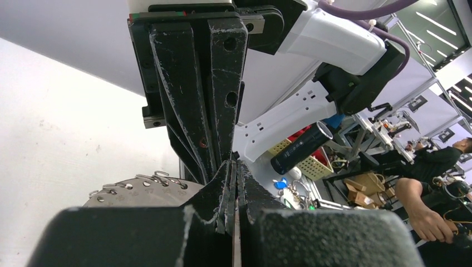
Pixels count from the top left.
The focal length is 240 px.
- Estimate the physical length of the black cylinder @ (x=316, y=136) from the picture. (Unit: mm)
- 209 mm
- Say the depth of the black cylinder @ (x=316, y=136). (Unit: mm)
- 718 mm
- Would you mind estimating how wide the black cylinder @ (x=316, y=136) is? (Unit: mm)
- 65 mm
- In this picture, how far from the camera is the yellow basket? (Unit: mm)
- 894 mm
